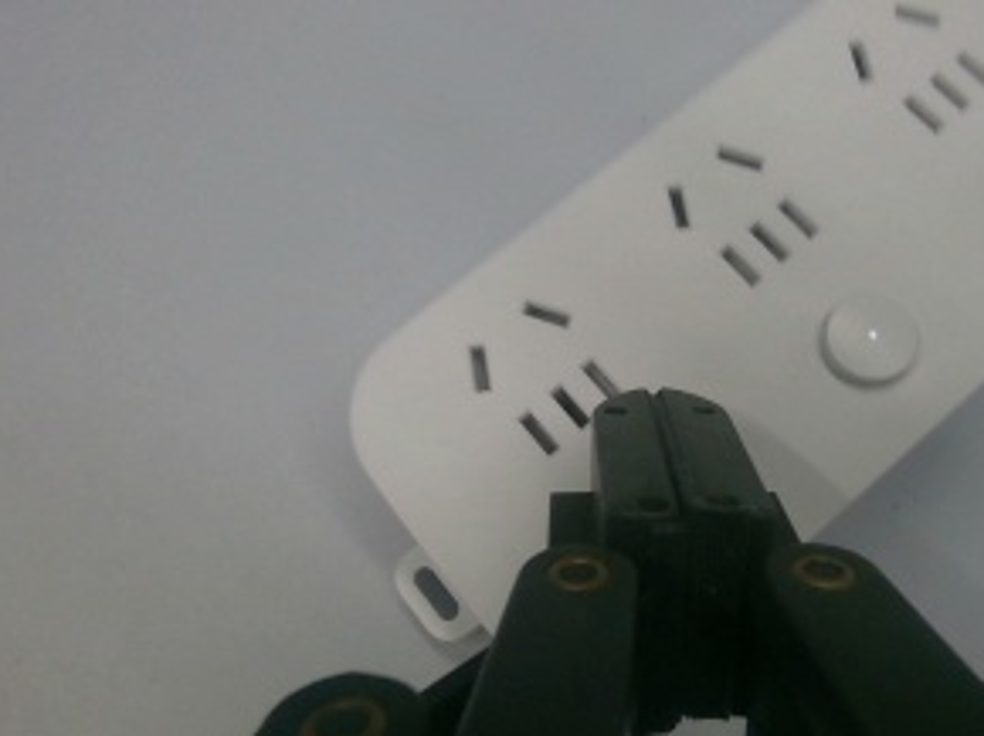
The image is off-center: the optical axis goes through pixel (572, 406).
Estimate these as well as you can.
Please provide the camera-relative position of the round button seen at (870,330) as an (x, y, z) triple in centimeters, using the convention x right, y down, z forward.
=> (4.6, -1.2, 11.3)
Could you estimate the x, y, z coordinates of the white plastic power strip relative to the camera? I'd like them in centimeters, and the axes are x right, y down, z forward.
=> (4.5, -2.8, 11.8)
